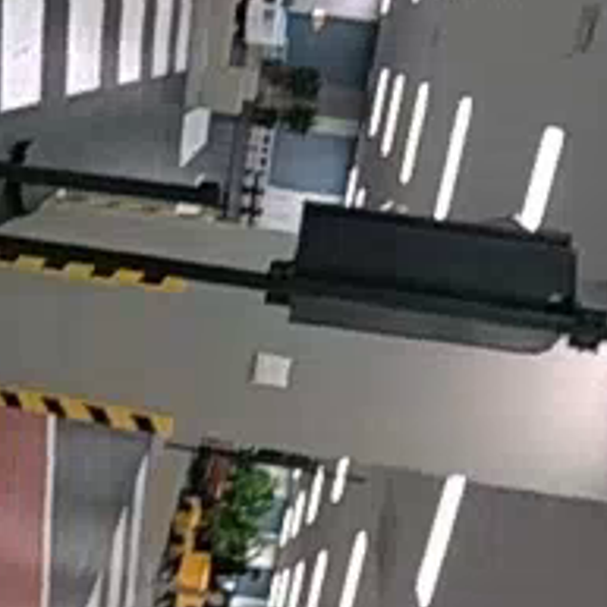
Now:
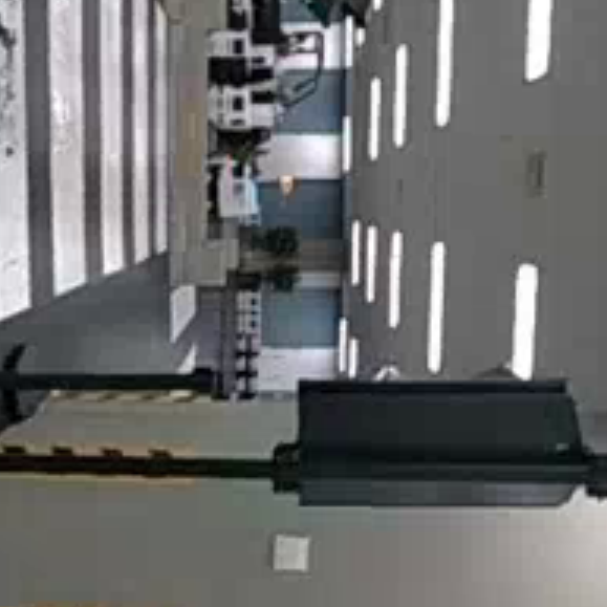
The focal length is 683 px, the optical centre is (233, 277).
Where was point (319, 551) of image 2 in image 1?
[300, 372]
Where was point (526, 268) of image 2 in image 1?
[552, 133]
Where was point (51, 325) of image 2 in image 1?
[60, 126]
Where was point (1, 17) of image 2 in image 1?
out of view
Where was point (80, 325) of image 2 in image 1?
[89, 132]
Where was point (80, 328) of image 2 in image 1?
[89, 135]
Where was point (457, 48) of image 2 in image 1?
out of view
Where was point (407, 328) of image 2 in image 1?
[418, 184]
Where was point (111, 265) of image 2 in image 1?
[127, 75]
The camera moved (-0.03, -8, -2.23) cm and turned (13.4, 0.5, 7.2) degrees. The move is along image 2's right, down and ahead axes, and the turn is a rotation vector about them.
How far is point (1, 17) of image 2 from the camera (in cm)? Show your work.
In image 1: out of view, so can't triangulate
Depth ≈ 266.8 cm
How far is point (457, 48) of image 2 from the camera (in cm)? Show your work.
In image 1: out of view, so can't triangulate
Depth ≈ 628.8 cm
